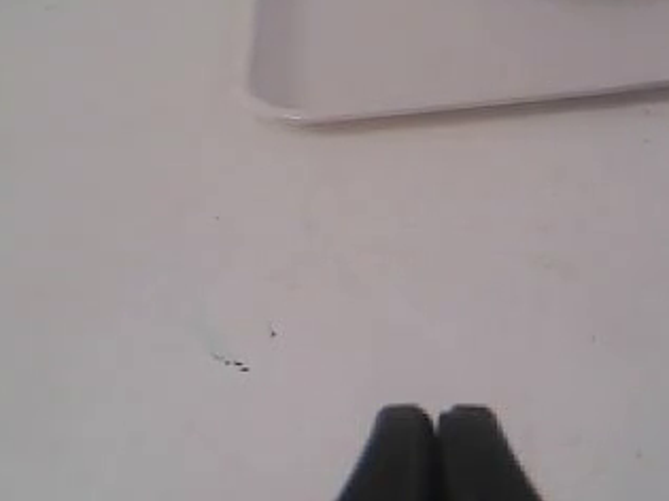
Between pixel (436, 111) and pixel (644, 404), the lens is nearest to pixel (644, 404).
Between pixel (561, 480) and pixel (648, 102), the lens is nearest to pixel (561, 480).
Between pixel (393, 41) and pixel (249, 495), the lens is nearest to pixel (249, 495).
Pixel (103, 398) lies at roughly 33.8 centimetres from the camera.
